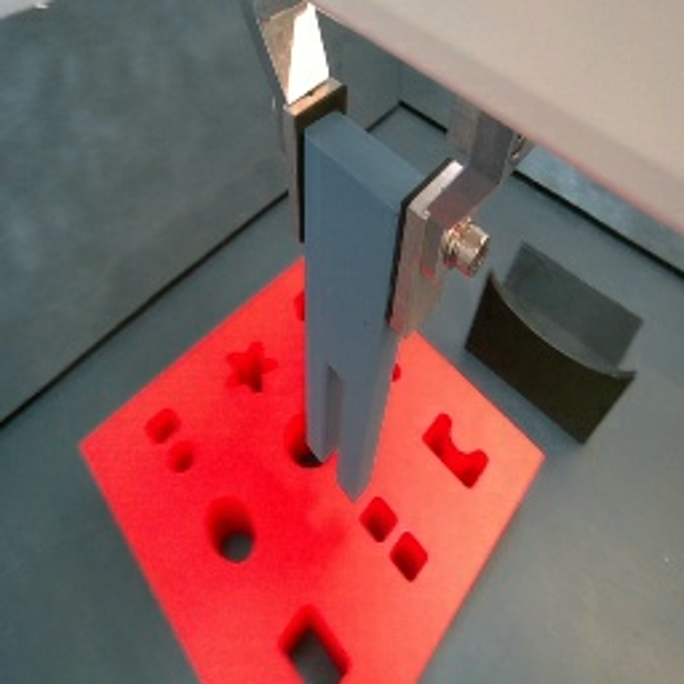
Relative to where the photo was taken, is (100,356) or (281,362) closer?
(281,362)

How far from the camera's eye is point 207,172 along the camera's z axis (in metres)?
0.443

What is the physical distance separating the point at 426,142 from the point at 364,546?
17.64 inches

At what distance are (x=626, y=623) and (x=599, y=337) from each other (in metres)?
0.193

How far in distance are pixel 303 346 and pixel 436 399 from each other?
4.19 inches

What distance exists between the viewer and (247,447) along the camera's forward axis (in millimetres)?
287

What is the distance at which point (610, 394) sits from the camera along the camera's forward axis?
1.025 ft

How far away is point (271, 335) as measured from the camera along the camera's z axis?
1.096 ft

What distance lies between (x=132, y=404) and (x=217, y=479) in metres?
0.081

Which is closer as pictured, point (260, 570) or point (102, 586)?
point (260, 570)

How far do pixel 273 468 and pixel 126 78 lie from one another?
0.319m

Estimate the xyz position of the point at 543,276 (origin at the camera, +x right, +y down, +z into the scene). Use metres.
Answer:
(0.211, -0.052, 0.419)

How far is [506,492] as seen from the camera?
0.277m

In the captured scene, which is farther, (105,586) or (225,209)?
(225,209)

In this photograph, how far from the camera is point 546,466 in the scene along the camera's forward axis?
342 millimetres

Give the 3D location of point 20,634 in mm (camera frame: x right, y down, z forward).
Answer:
(-206, 142, 272)

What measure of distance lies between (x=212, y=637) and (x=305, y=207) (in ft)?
0.620

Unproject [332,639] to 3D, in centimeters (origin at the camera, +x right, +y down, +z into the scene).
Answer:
(-0.1, 12.9, 24.2)

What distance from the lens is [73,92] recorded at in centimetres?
36.8

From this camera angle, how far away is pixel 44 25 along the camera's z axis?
0.355m

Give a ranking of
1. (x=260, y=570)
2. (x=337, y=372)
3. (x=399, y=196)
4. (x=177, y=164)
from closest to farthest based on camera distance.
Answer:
(x=399, y=196) → (x=337, y=372) → (x=260, y=570) → (x=177, y=164)

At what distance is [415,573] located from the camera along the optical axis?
27.6cm

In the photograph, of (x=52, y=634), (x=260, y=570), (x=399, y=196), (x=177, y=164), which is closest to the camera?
(x=399, y=196)
